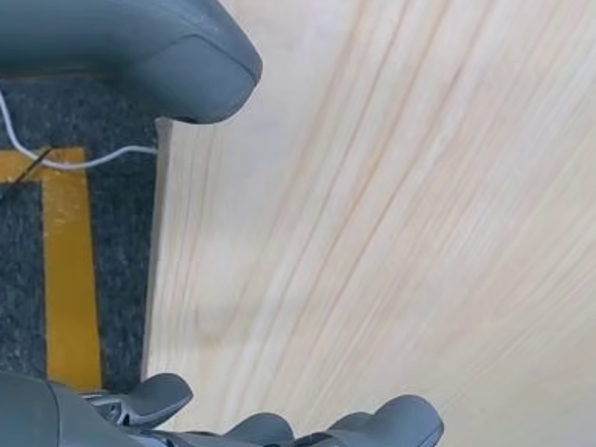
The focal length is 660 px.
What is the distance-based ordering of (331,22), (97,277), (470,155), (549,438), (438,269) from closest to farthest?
(331,22) < (470,155) < (438,269) < (549,438) < (97,277)

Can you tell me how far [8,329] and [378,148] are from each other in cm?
68.4

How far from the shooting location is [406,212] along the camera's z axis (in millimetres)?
243

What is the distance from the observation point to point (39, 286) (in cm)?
79.7

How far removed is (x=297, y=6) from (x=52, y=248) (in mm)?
740

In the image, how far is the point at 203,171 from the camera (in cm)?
19.5

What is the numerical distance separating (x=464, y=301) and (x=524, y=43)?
160mm

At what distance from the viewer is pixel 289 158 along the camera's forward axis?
201mm

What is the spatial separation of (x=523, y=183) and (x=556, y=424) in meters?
0.414

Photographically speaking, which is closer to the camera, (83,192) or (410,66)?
(410,66)

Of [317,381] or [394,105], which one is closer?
[394,105]

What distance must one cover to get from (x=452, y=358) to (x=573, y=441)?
0.362m

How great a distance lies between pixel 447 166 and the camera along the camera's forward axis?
22.7cm

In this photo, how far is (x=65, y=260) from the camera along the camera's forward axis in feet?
2.690

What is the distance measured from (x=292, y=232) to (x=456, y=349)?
17.8 cm

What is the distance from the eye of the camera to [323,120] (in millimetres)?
191

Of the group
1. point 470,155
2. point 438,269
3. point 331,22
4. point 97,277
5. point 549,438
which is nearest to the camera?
point 331,22

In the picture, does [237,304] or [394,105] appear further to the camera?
[237,304]

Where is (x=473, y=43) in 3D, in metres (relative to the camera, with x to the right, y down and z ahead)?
(0.047, -0.049, 0.183)

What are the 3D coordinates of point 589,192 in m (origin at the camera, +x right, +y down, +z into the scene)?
(0.114, -0.012, 0.267)

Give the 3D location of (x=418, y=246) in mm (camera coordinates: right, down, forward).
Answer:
(48, 9, 266)

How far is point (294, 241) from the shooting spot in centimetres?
23.8

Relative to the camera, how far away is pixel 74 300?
31.43 inches
